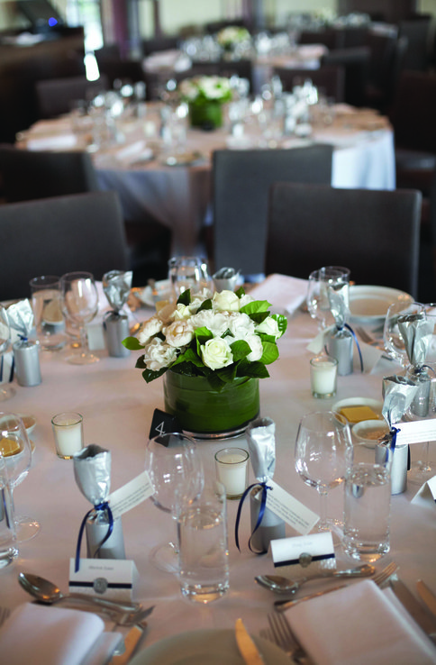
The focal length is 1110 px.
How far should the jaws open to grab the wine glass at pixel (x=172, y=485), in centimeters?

My estimate is 6.4 centimeters.

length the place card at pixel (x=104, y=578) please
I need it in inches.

It's 3.3 inches long.

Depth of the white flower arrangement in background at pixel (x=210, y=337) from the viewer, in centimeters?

The camera is 164.2 centimeters from the white flower arrangement in background at pixel (x=210, y=337).

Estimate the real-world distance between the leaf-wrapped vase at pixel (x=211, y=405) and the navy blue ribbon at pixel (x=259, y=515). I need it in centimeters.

29.4 centimeters or so.

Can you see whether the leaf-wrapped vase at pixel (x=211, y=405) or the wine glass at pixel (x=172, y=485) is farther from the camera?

The farther one is the leaf-wrapped vase.

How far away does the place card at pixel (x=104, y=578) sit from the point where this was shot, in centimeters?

It's 140.1 centimeters away.

